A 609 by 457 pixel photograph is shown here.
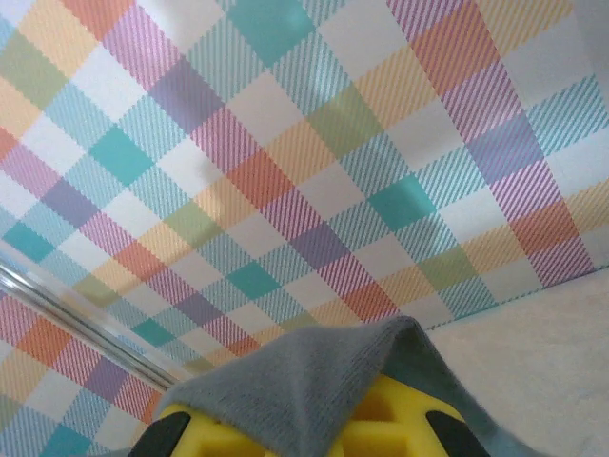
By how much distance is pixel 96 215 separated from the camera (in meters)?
0.737

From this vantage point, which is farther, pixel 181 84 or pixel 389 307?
pixel 389 307

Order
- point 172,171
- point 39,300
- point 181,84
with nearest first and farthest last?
point 181,84, point 172,171, point 39,300

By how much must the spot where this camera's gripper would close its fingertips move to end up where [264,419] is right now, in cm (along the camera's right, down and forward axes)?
(-0.7, -0.4, -3.2)

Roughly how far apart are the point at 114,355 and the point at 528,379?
0.937 metres

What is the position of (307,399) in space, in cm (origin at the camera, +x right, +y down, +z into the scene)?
(0.1, 3.0, 6.7)

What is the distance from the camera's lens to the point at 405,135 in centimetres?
57.2

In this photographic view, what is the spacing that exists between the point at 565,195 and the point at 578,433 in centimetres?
35.2

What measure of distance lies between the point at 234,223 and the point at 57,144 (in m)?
0.336

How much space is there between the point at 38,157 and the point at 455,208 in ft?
2.444

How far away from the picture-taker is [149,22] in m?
0.515

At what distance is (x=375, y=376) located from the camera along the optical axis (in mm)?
74

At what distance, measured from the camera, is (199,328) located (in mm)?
917

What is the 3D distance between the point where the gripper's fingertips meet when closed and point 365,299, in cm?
71.6

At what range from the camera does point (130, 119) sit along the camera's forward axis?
1.989 ft

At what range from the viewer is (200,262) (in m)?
0.781

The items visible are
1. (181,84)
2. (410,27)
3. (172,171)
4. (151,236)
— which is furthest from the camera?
(151,236)

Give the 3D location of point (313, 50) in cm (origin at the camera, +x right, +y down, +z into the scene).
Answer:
(1.9, -24.7, 51.5)

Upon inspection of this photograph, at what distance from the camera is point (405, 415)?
0.201 ft

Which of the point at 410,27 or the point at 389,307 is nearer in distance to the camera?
the point at 410,27

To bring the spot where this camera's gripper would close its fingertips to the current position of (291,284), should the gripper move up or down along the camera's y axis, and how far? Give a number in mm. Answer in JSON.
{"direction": "down", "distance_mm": 79}

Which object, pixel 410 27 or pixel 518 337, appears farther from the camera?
pixel 518 337

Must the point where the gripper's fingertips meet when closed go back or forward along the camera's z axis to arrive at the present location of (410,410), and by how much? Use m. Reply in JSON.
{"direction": "back", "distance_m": 0.030}

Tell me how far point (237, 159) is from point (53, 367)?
2.218 feet

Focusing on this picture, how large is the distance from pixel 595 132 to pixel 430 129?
0.233 m

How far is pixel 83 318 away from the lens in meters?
0.930

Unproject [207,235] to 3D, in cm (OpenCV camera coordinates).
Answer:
(-18.1, 1.1, 73.5)
